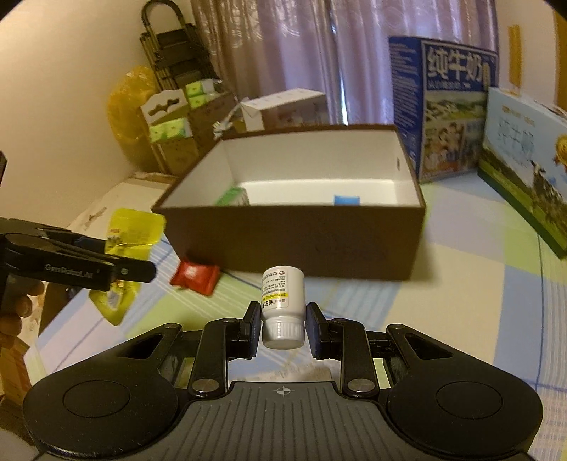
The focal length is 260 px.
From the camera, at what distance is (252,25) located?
1233 mm

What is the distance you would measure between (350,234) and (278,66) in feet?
5.129

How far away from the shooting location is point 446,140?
40.2 centimetres

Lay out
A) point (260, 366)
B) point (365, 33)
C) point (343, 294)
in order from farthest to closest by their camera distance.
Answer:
point (365, 33) > point (343, 294) > point (260, 366)

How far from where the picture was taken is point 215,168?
19.19 inches

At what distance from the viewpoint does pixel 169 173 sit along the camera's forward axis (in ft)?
4.521

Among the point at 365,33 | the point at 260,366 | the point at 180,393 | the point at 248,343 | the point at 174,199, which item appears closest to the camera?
the point at 180,393

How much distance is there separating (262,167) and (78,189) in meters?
1.437

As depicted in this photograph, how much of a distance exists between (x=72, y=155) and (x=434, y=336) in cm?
179.7

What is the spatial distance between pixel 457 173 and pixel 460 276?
0.282 meters

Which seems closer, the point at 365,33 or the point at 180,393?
the point at 180,393

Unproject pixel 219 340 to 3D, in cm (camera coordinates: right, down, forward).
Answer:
(-2.1, 3.1, 8.2)

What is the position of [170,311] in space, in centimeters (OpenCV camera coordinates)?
(-16.2, 9.5, 34.8)

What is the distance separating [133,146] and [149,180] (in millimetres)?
286

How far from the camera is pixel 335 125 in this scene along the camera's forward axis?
427 mm

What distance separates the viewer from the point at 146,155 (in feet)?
4.702

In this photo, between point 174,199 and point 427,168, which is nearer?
point 174,199

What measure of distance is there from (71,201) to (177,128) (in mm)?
886

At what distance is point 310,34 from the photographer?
113.9 centimetres

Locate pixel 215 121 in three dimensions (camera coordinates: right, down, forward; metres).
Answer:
(-0.343, -0.625, 1.203)

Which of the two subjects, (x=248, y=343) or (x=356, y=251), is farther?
(x=356, y=251)

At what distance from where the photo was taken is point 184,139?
111.8 centimetres

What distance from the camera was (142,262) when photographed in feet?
0.651
